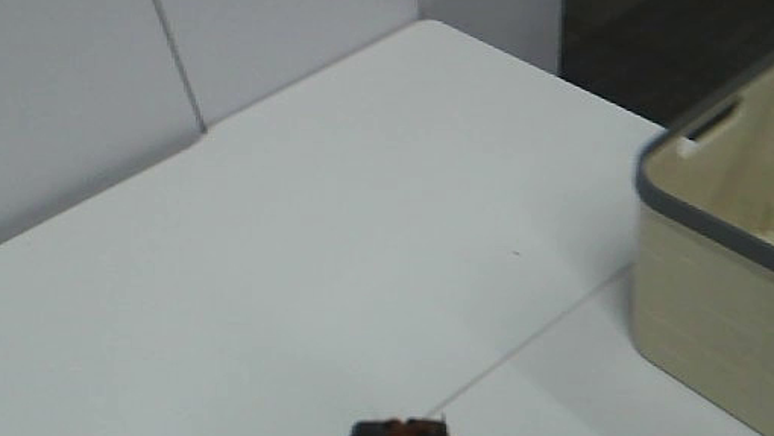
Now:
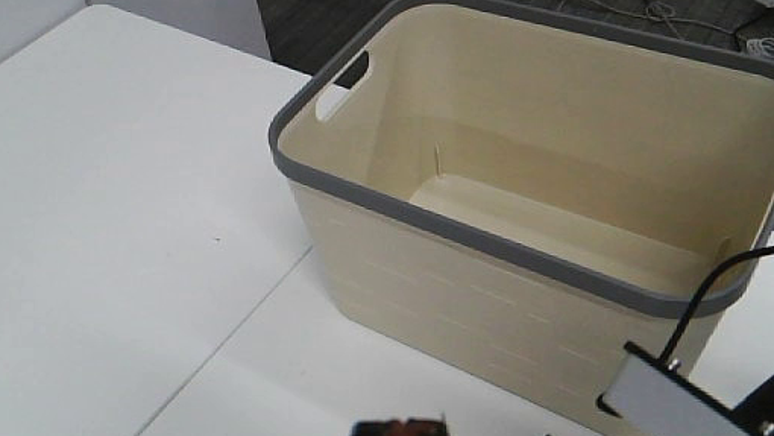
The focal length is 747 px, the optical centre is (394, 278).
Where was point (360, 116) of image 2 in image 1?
[714, 159]
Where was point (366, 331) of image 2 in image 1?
[664, 376]
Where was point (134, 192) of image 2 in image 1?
[444, 193]
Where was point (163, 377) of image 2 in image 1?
[453, 370]
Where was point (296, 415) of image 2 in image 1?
out of view
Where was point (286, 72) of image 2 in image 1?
[604, 104]
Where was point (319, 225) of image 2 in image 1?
[660, 258]
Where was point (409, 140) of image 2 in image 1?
[746, 191]
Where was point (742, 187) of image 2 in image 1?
out of view
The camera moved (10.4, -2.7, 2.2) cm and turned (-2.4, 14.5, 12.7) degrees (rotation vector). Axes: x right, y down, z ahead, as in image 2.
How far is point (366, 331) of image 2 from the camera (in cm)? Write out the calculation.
Same point in image 1: (664, 376)
Lens distortion: small
Without the rotation = (664, 376) rotated by (2.4, -14.5, -12.7) degrees = (476, 302)
Shift in x = 476 − 366 = 110 px
Pixels from centre = 476 − 394 = 82 px
Depth = (focal length × move right − pixels from centre × move ahead) ÷ shift = (747 × 10.4 − 82 × 2.2) ÷ 110 = (7768.8 − 180.4) ÷ 110 = 7588.4 ÷ 110 = 69.0 cm
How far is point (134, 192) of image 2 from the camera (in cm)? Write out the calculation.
Same point in image 1: (444, 193)
Lens distortion: small
Without the rotation = (444, 193) rotated by (2.4, -14.5, -12.7) degrees = (230, 171)
Shift in x = 230 − 134 = 96 px
Pixels from centre = 230 − 394 = -164 px
Depth = (focal length × move right − pixels from centre × move ahead) ÷ shift = (747 × 10.4 − (-164) × 2.2) ÷ 96 = (7768.8 − (-360.8)) ÷ 96 = 8129.6 ÷ 96 = 84.7 cm
